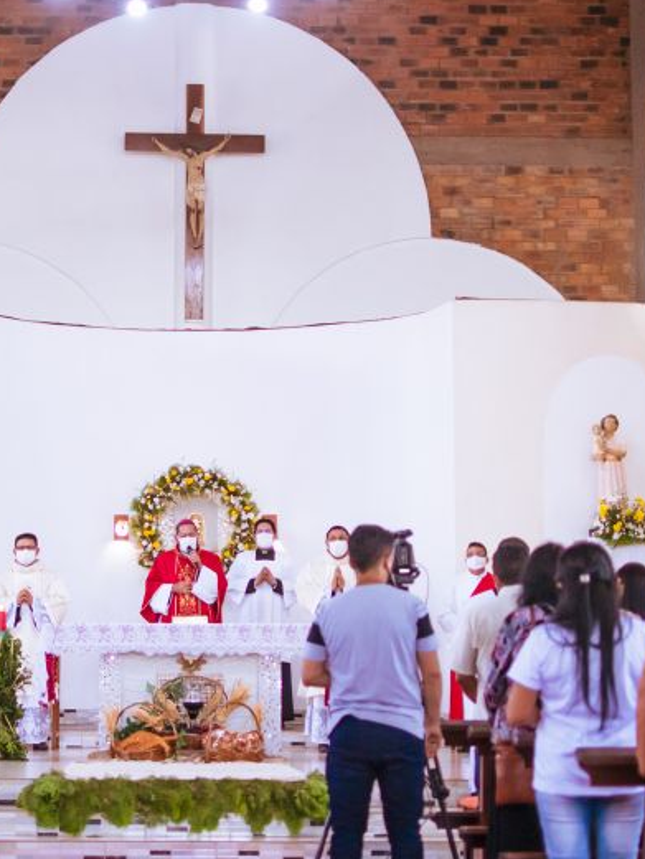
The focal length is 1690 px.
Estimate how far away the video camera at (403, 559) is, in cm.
815.2
